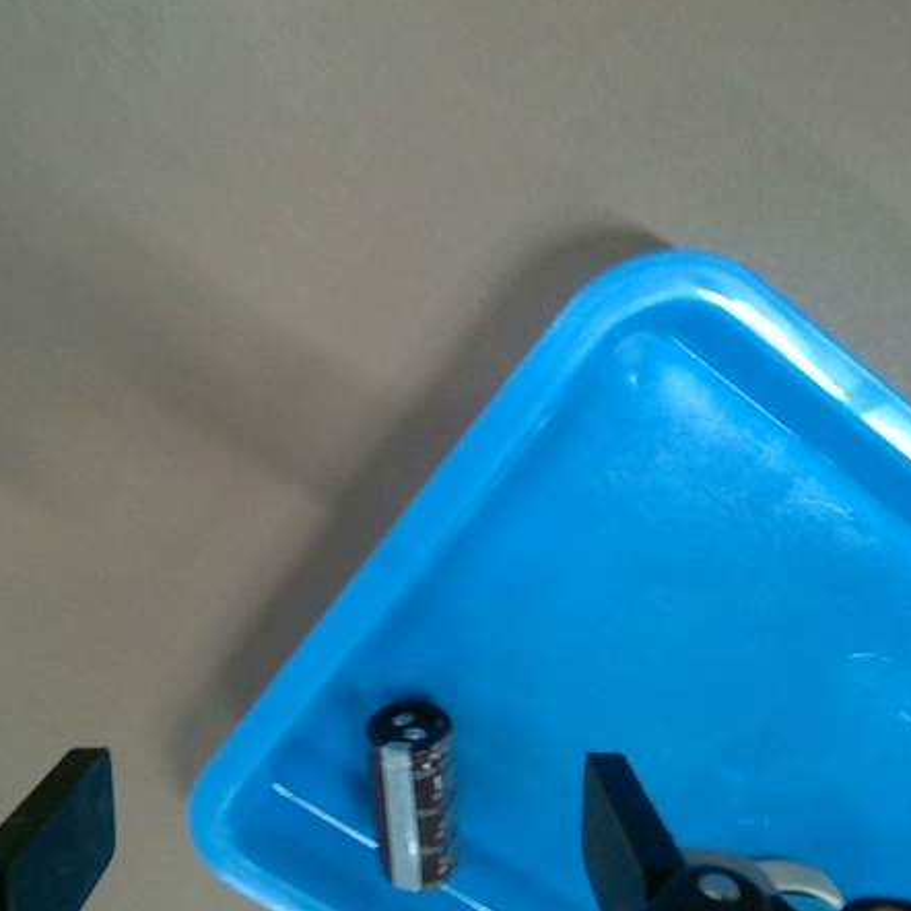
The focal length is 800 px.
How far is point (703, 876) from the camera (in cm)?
10.6
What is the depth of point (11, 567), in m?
0.279
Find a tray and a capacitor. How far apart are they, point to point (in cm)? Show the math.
Tray: pixel (722, 611), depth ≈ 27.5 cm
Capacitor: pixel (417, 796), depth ≈ 26.9 cm
Gap in the image plane ≈ 12.2 cm
Depth gap = 27.5 - 26.9 = 0.6 cm
Total distance = √(gap in the image plane² + depth gap²) = √(12.2² + 0.6²) = 12.2 cm
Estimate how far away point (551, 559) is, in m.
0.270
